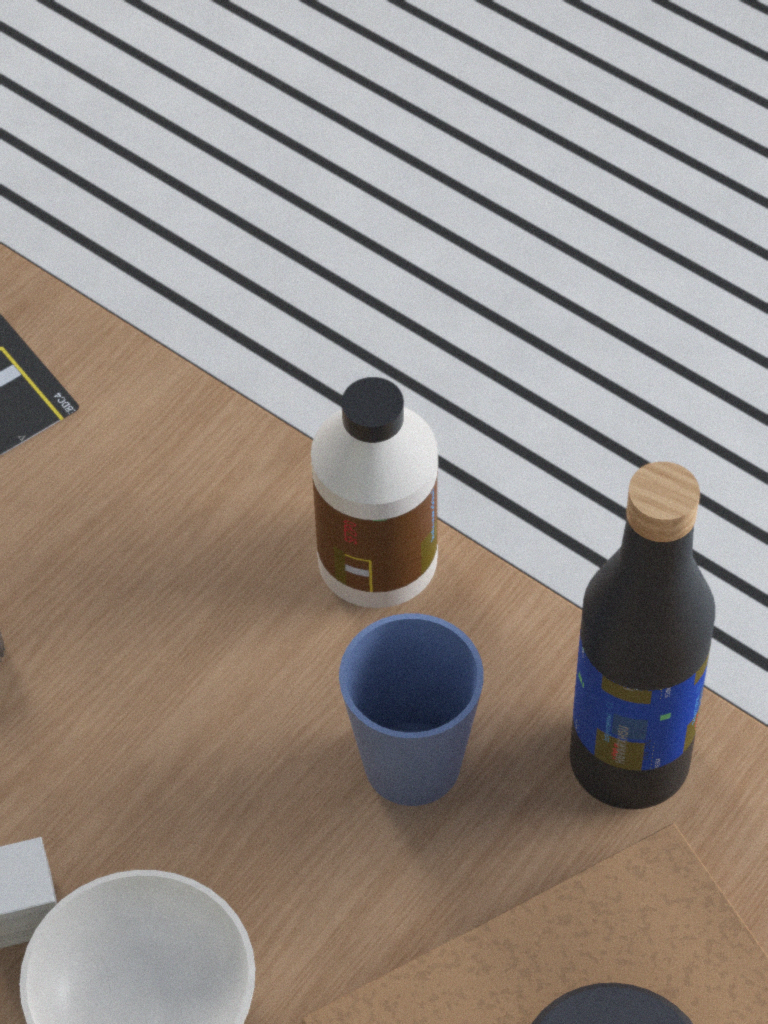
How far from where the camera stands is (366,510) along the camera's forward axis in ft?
4.163

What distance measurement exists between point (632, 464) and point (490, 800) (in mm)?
1038

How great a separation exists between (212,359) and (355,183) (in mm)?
245

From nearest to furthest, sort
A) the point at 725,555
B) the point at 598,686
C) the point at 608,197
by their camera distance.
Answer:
the point at 598,686
the point at 725,555
the point at 608,197

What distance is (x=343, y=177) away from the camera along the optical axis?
2.480 meters

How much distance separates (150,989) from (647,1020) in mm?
238

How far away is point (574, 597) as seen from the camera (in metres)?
2.210

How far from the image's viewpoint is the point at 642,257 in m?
2.419

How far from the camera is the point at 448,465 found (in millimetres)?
2289

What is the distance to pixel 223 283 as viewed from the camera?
7.904 feet

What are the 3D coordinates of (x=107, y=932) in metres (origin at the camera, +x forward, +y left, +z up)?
(1.231, 0.131, -0.199)

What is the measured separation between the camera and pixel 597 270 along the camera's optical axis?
2.411 metres

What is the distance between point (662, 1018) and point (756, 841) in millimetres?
146

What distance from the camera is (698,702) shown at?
4.000 feet

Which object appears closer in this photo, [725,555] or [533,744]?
[533,744]

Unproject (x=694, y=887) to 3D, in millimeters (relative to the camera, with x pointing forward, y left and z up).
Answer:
(1220, -145, -176)

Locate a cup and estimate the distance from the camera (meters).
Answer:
(411,695), 1.282 meters

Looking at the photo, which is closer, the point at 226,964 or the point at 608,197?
the point at 226,964
